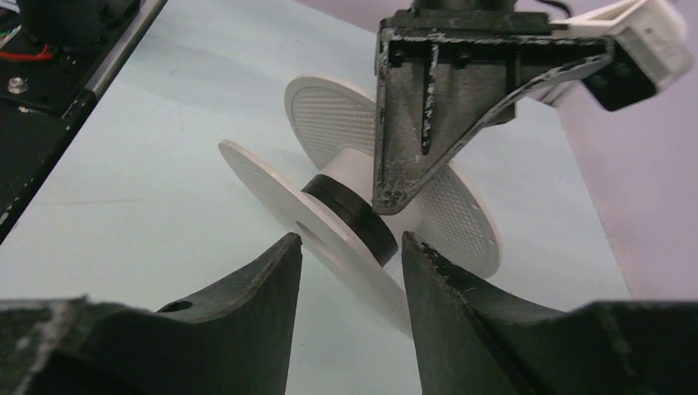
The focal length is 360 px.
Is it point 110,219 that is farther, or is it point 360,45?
point 360,45

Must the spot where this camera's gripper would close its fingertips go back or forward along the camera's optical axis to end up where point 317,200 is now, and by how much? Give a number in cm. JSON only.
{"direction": "forward", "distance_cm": 6.2}

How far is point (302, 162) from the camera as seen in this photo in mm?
403

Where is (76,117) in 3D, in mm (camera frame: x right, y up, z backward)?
(-258, 77, -329)

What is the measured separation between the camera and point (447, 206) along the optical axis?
207 mm

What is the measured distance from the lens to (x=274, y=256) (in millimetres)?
112

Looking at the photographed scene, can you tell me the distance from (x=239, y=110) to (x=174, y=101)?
68mm

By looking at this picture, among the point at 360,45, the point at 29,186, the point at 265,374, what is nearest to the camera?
the point at 265,374

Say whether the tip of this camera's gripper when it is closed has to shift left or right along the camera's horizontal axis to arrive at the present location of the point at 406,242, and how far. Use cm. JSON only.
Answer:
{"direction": "right", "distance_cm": 2.1}

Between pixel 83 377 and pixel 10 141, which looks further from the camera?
pixel 10 141

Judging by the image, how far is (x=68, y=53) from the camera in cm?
35.0

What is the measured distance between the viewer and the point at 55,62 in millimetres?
342

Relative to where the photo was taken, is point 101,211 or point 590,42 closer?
point 590,42

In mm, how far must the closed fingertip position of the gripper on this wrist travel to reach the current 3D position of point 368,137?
80

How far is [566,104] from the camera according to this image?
2.362ft

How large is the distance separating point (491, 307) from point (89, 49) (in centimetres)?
45.3

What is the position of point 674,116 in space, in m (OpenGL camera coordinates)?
(0.483, 0.124, -0.525)

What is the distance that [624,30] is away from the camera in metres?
0.18

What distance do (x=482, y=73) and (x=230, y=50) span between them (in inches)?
15.37

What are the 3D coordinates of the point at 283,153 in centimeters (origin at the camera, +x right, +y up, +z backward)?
(-7.7, 5.1, -40.0)

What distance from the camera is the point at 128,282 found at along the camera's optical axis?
277 mm

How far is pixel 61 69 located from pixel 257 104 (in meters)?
0.19

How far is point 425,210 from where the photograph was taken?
0.737 feet

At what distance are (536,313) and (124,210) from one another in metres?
0.33

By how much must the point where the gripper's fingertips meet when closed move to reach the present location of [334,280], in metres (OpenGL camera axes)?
(-0.016, -0.061, -0.192)

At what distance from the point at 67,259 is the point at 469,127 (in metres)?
0.30

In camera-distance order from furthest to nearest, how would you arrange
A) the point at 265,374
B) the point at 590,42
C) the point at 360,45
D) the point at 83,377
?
the point at 360,45
the point at 590,42
the point at 265,374
the point at 83,377
